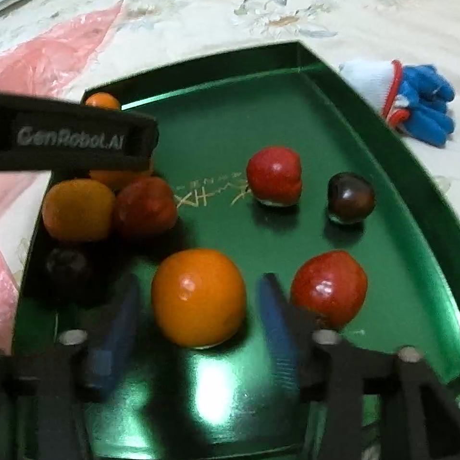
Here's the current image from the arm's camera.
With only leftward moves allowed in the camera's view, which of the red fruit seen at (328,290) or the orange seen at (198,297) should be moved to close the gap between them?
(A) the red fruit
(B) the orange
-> A
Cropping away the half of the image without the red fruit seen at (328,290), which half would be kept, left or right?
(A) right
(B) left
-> A
